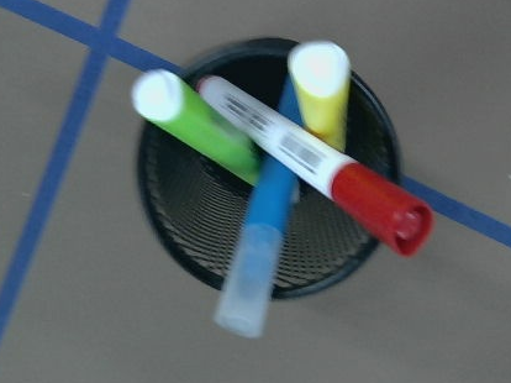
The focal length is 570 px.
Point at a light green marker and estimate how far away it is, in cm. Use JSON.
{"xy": [164, 99], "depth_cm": 16.8}
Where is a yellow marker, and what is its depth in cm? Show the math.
Pixel: (317, 62)
Edge pixels: (298, 95), (347, 95)
Apparent size = 347 - 298 = 49 px
Real size ≈ 1.5 cm
Distance = focal length × real size / apparent size = 570 × 1.5 / 49 = 17.4 cm
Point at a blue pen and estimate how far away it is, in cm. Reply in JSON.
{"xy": [241, 311], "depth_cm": 17.2}
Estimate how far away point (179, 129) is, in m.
0.176
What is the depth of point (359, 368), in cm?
32.6
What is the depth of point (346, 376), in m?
0.328
